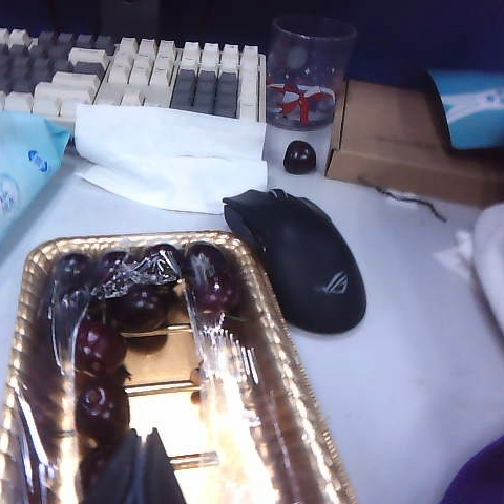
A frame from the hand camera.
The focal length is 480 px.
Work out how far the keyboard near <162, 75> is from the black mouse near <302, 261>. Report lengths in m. 0.248
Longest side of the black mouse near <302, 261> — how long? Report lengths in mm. 110
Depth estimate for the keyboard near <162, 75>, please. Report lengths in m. 0.440
